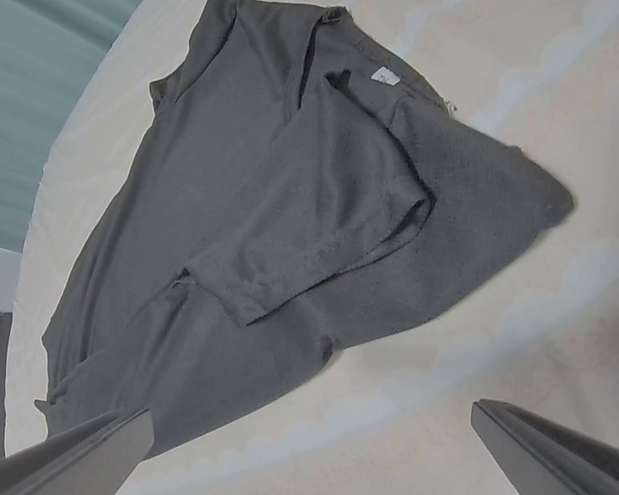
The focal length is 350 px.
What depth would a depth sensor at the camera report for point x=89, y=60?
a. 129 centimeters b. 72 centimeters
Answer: a
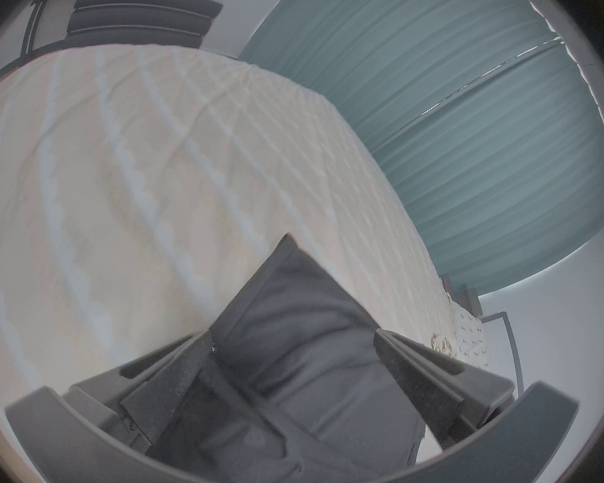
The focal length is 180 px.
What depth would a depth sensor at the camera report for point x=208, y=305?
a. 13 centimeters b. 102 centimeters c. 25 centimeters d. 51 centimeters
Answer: a
